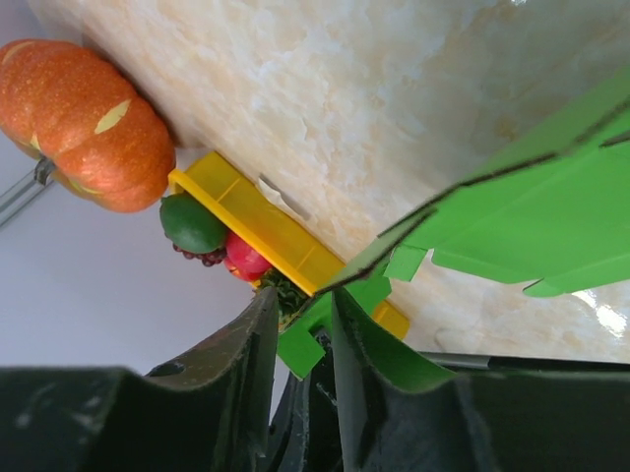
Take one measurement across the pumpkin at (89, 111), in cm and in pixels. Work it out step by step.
Actual size ≈ 12.3 cm
Edge pixels: (49, 158), (121, 76)
Size in the image = sqrt((121 - 49)^2 + (158 - 76)^2) = 109 px
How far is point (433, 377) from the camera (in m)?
0.07
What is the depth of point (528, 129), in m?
0.19
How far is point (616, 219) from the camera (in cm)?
18.5
